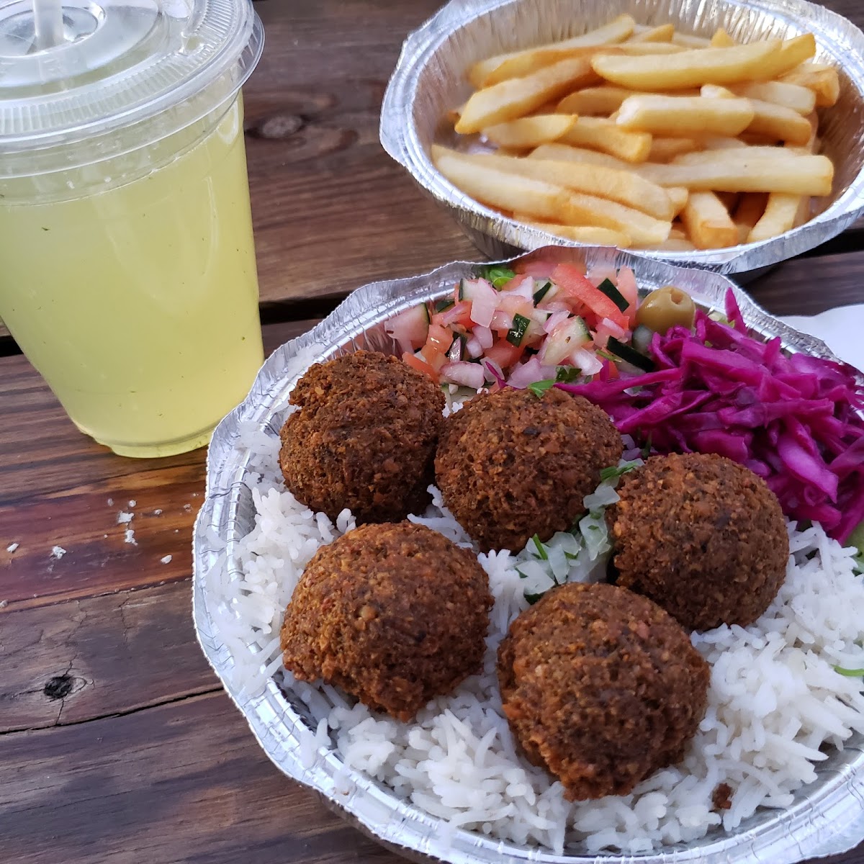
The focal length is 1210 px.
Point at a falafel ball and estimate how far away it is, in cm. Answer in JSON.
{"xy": [600, 687], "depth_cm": 24.1}
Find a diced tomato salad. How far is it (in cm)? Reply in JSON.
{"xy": [522, 327], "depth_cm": 31.9}
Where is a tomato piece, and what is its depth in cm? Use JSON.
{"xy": [587, 294], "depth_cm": 32.4}
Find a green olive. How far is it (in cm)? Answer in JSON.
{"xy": [666, 309], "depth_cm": 32.2}
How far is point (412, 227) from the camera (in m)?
0.400
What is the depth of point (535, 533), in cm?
27.5
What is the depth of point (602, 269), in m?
0.335
